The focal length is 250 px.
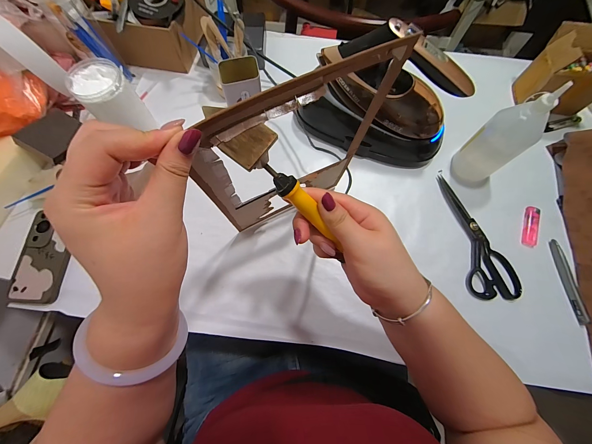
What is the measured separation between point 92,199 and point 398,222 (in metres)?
0.45

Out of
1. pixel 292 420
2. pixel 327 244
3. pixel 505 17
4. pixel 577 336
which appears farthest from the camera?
pixel 505 17

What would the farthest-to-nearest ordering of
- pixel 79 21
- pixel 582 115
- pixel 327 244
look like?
pixel 582 115 → pixel 79 21 → pixel 327 244

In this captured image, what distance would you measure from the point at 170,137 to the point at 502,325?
1.807 ft

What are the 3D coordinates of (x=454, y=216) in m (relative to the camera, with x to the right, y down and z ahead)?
(0.301, -0.010, 0.475)

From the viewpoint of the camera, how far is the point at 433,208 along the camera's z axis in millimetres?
477

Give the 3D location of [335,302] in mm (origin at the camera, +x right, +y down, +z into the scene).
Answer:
(67, 138, 427)

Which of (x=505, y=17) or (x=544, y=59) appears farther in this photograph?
(x=505, y=17)

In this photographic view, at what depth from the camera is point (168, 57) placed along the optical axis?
1.798ft

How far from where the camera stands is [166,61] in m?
0.56

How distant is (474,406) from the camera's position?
26.4 centimetres

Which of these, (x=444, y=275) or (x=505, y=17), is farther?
(x=505, y=17)

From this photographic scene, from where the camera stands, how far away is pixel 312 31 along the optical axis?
3.329 ft

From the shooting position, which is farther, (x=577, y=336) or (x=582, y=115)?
(x=582, y=115)

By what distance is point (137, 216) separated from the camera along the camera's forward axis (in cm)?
15.5

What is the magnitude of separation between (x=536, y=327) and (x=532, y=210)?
211 mm

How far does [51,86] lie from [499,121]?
82.1cm

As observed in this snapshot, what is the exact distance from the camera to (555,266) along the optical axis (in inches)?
17.61

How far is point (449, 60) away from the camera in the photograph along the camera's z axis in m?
0.37

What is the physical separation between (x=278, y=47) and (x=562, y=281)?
76.1 centimetres

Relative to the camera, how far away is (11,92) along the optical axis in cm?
43.1

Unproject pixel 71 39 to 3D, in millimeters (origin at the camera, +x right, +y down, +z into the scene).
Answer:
(-482, -391, 535)

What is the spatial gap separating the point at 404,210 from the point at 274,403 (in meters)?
0.38
